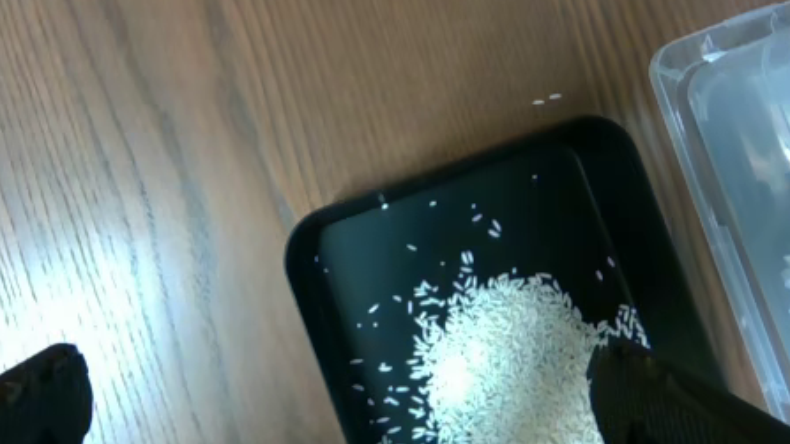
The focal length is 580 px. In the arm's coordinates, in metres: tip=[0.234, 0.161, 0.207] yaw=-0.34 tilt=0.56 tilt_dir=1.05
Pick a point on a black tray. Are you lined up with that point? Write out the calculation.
Black tray: at (557, 184)
Where the gripper would land: (290, 269)
Error right in the image ≈ 0.149 m
Error up in the image ≈ 0.046 m
Image right, in the arm's axes = (cos(yaw), sin(yaw)) = (cos(-0.34), sin(-0.34)) = (0.943, -0.333)
Image up, in the arm's axes = (-sin(yaw), cos(yaw)) = (0.333, 0.943)
Move = error right × image right + error up × image up = 0.149 × (0.943, -0.333) + 0.046 × (0.333, 0.943) = (0.156, -0.006) m
Target = tip + move = (0.234, 0.161) + (0.156, -0.006) = (0.390, 0.155) m
Length of the move = √(0.156² + (-0.006)²) = 0.156 m
Lined up (within 0.02 m)? 0.156 ≥ 0.02, so no
